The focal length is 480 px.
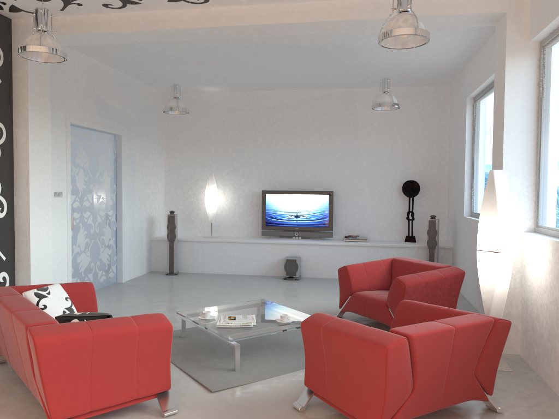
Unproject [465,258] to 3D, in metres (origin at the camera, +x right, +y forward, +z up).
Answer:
(2.79, 7.27, -0.73)

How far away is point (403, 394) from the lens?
2.93 metres

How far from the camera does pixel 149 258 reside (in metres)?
9.19

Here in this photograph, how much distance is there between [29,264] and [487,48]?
20.3 ft

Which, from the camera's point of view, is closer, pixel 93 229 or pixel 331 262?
pixel 93 229

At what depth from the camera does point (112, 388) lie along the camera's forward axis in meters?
3.22

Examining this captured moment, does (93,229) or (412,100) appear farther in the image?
(412,100)

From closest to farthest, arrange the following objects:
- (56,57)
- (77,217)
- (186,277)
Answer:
(56,57)
(77,217)
(186,277)

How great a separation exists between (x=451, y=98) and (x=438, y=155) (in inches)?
40.9

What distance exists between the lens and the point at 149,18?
5231 millimetres

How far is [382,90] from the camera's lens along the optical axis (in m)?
6.56

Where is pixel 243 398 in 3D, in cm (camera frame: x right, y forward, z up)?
(-27, 368, -144)

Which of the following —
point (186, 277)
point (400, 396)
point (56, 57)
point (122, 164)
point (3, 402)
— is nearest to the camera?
point (400, 396)

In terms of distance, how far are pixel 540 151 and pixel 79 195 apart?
5922 millimetres

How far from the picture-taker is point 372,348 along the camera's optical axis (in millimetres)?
2863

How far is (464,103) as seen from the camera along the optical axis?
749cm

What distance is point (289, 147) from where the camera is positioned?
368 inches

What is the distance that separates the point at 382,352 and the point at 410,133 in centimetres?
682

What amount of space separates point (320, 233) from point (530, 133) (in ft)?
16.0

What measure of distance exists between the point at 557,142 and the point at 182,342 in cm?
399

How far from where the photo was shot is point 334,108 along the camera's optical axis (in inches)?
362

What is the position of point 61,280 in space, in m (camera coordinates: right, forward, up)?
(-2.93, 6.50, -0.95)

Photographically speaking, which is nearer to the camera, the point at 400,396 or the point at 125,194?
the point at 400,396
